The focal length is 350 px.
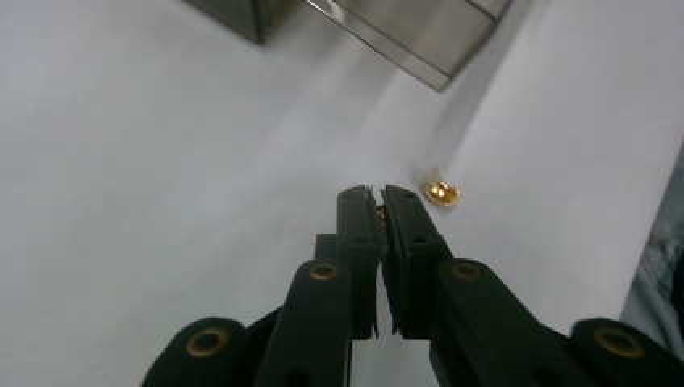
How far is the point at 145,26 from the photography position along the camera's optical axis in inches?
5.61

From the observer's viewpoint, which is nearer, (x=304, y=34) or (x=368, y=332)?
(x=368, y=332)

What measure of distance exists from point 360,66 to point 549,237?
0.347ft

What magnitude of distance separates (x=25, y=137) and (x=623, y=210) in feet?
0.782

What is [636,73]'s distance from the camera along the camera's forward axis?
0.171 metres

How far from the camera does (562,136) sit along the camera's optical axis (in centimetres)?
15.5

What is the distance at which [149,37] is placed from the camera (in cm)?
14.2

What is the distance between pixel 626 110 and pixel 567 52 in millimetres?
39

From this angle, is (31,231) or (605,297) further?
(605,297)

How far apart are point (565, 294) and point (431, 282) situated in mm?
93

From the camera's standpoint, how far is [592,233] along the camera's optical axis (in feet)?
0.475

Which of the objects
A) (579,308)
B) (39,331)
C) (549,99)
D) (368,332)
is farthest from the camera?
(549,99)

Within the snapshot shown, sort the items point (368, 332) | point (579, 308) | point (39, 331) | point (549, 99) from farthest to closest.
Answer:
point (549, 99), point (579, 308), point (39, 331), point (368, 332)

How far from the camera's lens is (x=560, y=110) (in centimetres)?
15.9

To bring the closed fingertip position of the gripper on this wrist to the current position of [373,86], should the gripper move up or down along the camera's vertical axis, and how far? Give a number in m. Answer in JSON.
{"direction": "up", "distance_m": 0.053}

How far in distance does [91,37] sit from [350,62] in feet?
0.343

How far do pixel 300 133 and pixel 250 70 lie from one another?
3.4 centimetres

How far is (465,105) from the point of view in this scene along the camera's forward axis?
6.01 inches

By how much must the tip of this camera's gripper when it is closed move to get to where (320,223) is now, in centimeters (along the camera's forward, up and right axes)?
(1.8, -0.4, -1.8)

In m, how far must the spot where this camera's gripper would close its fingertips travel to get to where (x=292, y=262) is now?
0.035

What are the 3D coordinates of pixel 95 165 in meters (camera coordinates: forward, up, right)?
(0.126, 0.010, -0.089)

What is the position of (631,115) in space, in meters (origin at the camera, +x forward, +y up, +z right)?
(0.163, 0.037, 0.136)

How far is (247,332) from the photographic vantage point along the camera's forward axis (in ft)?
0.202

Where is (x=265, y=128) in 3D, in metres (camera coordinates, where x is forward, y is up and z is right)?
(0.138, 0.026, -0.030)

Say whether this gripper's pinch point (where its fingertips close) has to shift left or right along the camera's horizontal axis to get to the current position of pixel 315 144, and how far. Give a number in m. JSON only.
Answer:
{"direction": "left", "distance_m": 0.020}

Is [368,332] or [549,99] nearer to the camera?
[368,332]

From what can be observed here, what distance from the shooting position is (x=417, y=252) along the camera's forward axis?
0.076 m
